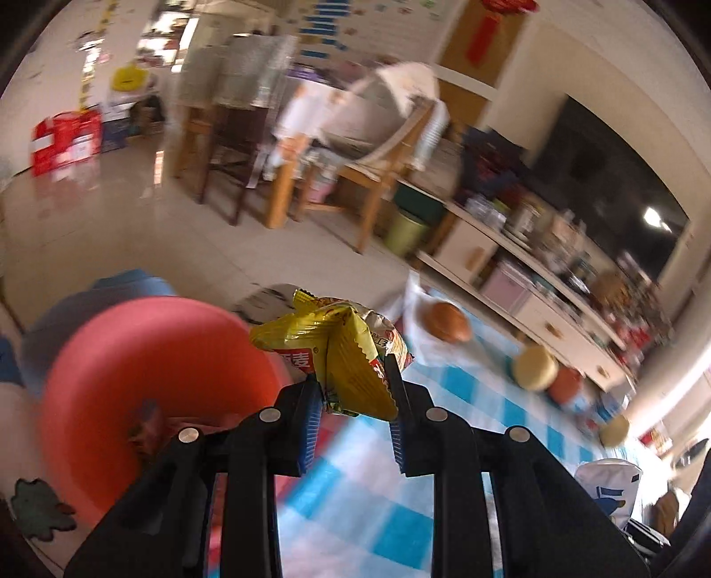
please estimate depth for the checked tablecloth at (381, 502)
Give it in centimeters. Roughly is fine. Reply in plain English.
Somewhere near 19 cm.
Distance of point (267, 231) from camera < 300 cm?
yes
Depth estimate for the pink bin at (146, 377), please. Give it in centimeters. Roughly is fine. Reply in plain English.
22 cm.
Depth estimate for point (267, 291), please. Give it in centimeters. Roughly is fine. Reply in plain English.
Its depth is about 62 cm.
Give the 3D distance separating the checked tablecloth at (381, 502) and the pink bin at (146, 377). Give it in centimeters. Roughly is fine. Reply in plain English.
I get 27 cm.
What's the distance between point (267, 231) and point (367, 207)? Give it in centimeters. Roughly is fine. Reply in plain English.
Close to 52 cm.
